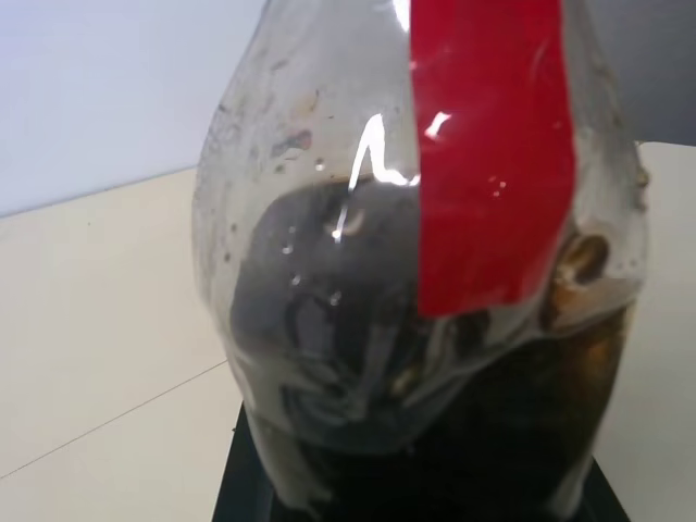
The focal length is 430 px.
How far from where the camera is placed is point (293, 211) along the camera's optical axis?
6.22 inches

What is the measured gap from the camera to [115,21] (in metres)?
0.479

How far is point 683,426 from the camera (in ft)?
0.597

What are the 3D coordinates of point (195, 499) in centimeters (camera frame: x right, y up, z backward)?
(-6.2, -9.7, -17.3)

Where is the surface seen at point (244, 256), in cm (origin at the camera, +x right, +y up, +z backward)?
(-3.7, 0.3, -15.5)

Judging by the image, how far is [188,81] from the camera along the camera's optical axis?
1.794 feet

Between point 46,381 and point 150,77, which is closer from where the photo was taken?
point 46,381

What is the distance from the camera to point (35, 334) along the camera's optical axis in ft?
0.928

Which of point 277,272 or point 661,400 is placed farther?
point 661,400

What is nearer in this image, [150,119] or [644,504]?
[644,504]

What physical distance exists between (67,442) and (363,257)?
17.9 centimetres

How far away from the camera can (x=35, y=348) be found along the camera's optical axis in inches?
10.59

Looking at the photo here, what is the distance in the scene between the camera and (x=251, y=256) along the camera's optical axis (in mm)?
153

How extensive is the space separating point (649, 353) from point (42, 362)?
345 mm

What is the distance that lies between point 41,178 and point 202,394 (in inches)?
16.69

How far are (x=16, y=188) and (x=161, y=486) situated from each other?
0.461 meters

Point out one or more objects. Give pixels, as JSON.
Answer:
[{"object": "dark drink", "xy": [469, 456]}]

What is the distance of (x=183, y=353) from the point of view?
10.00 inches
